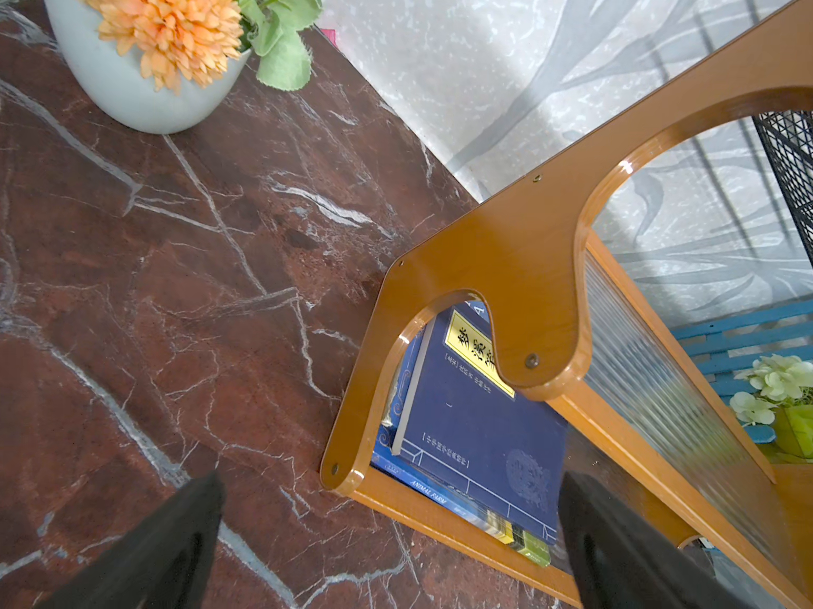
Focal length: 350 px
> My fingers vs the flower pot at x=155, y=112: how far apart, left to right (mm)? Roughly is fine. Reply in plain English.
I need to move sideways to line up with the flower pot at x=155, y=112, and the move is 139 millimetres to the left.
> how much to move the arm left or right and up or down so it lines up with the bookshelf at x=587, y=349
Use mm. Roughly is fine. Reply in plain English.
The horizontal and vertical correction to target the bookshelf at x=587, y=349 is 80 millimetres to the right and 3 millimetres up.
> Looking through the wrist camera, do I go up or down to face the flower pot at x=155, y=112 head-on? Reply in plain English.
For the jaws to point directly at the flower pot at x=155, y=112, the camera frame direction is up.
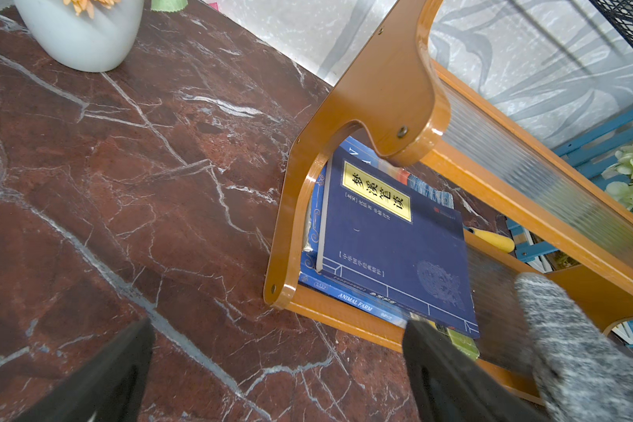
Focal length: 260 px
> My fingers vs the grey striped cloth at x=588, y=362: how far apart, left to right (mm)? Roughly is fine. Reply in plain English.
I need to move sideways to line up with the grey striped cloth at x=588, y=362, and the move is 272 millimetres to the right.
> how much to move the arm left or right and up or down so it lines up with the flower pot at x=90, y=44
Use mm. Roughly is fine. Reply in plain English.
The horizontal and vertical correction to target the flower pot at x=90, y=44 is 158 millimetres to the left and 88 millimetres up.
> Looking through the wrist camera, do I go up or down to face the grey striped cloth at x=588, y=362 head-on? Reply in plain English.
For the jaws to point directly at the grey striped cloth at x=588, y=362, the camera frame direction is down.
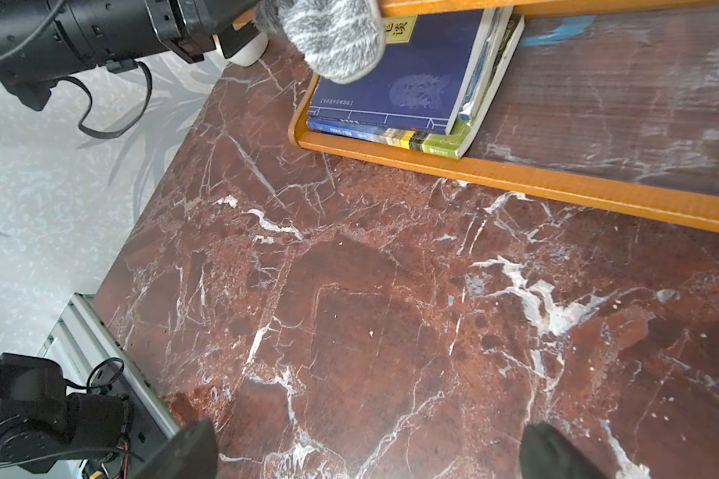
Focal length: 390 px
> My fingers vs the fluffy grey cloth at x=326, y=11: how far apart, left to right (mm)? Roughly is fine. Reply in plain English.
I need to move sideways to line up with the fluffy grey cloth at x=326, y=11, and the move is 30 millimetres to the left.
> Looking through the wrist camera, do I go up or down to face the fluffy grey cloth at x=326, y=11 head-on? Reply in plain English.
For the jaws to point directly at the fluffy grey cloth at x=326, y=11, the camera frame direction is up.
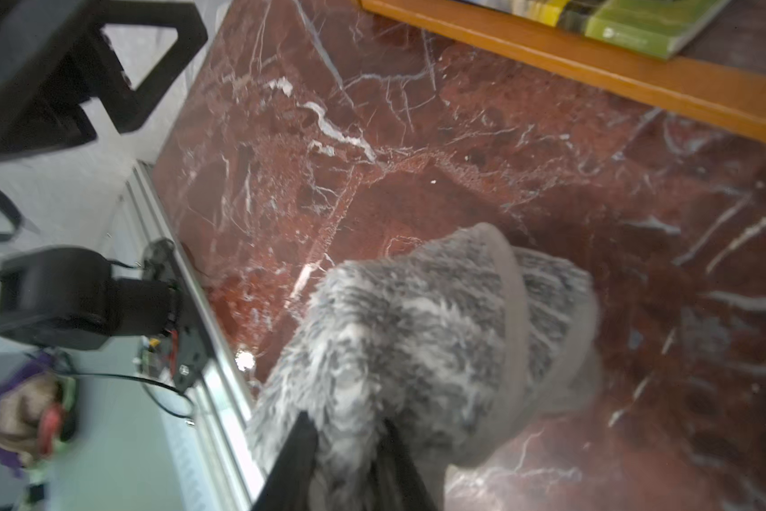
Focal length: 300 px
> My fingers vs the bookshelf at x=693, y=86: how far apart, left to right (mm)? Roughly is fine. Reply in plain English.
I need to move sideways to line up with the bookshelf at x=693, y=86, and the move is 150 millimetres to the right.
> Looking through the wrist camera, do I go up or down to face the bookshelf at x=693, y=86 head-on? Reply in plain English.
For the jaws to point directly at the bookshelf at x=693, y=86, the camera frame direction is up.
